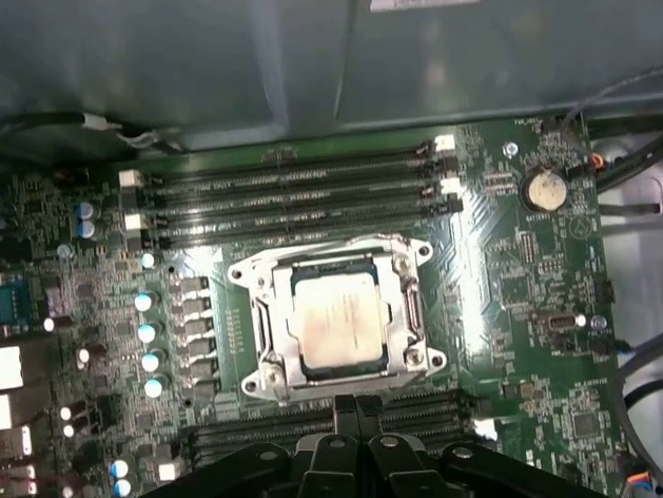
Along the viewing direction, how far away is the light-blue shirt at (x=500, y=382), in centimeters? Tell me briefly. I can't tell, because I don't see any light-blue shirt.
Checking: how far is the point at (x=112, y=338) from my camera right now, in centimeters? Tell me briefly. Looks like 20.3 centimetres.
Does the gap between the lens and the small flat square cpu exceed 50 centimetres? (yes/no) no
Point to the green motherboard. (x=501, y=311)
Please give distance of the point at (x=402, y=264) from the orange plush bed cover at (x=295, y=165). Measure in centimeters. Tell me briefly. I don't see the orange plush bed cover anywhere in the frame.
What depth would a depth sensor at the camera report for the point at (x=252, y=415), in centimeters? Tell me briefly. Roughly 20.6 centimetres from the viewpoint.
